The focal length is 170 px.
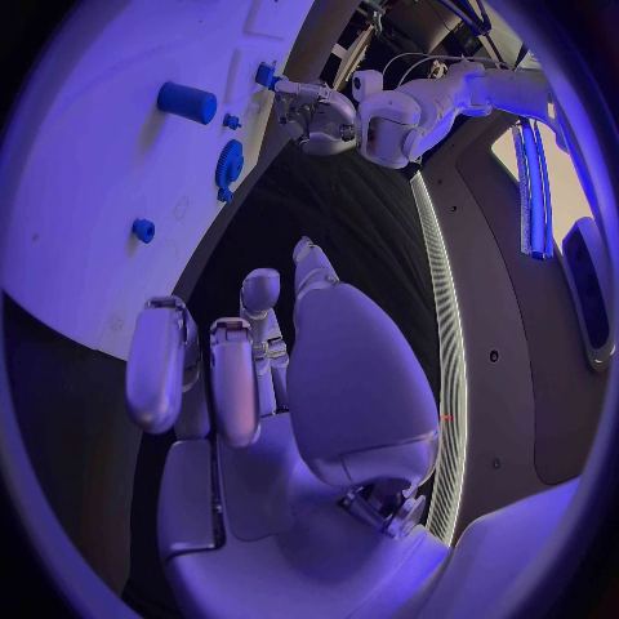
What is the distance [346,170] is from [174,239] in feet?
4.30

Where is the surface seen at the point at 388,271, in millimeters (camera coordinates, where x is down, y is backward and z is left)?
(-196, -1039, -540)

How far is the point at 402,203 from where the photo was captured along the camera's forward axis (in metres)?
1.64

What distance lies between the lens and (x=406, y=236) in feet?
4.56

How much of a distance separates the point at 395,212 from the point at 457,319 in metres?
0.97

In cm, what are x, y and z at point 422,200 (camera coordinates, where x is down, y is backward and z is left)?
(-122.4, -193.1, -164.2)

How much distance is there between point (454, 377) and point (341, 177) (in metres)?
1.48

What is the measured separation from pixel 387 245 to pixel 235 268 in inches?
40.89

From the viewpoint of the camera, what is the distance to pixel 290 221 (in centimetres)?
69.9

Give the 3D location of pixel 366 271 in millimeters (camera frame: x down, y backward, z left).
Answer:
(-165, -905, -336)

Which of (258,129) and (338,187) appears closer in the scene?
(258,129)

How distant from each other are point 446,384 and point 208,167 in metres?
1.61

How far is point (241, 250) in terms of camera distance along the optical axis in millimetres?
545

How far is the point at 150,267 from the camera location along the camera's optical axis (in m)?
0.14

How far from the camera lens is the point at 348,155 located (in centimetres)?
125.6

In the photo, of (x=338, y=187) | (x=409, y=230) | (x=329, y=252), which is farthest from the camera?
(x=409, y=230)

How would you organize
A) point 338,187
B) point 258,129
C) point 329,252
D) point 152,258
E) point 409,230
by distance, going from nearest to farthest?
1. point 152,258
2. point 258,129
3. point 329,252
4. point 338,187
5. point 409,230

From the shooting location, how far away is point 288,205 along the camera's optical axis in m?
0.71

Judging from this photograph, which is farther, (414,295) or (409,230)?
(409,230)

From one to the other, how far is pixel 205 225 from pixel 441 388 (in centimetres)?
153.2

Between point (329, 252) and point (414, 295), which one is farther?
point (414, 295)

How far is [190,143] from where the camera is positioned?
0.370ft

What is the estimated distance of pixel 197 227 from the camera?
0.22 m
